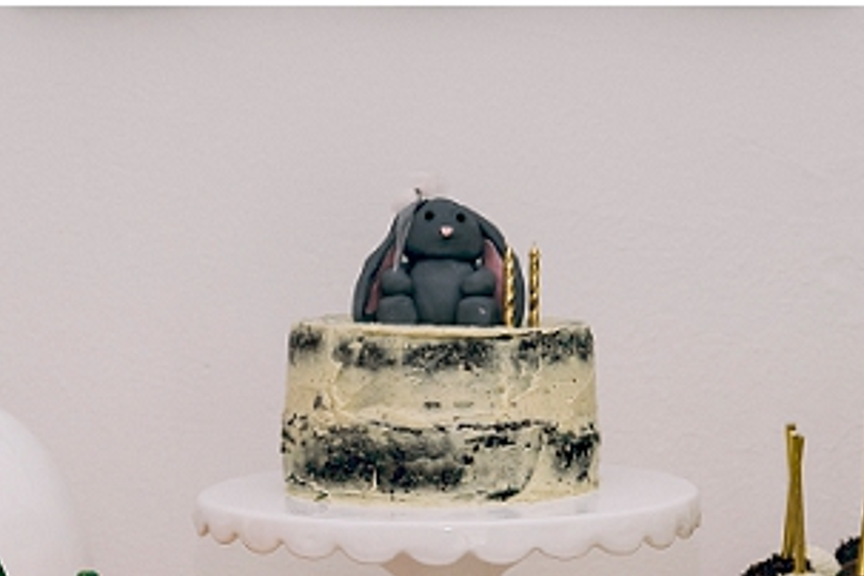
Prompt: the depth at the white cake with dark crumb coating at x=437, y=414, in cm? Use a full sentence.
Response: The camera sees the white cake with dark crumb coating at x=437, y=414 at a depth of 199.4 cm.

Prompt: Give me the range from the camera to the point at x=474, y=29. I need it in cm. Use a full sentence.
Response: Along the camera's viewing axis, the point at x=474, y=29 is 232.5 cm out.

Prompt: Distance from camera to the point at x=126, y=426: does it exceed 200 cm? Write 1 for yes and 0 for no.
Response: 1

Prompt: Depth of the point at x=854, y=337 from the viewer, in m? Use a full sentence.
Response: The point at x=854, y=337 appears at a camera distance of 2.352 m.

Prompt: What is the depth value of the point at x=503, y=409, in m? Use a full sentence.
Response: The range from the camera to the point at x=503, y=409 is 2.001 m.

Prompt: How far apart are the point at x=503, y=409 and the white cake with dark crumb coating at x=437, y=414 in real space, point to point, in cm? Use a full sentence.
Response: Measured in 3D, the distance from the point at x=503, y=409 to the white cake with dark crumb coating at x=437, y=414 is 3.8 cm.

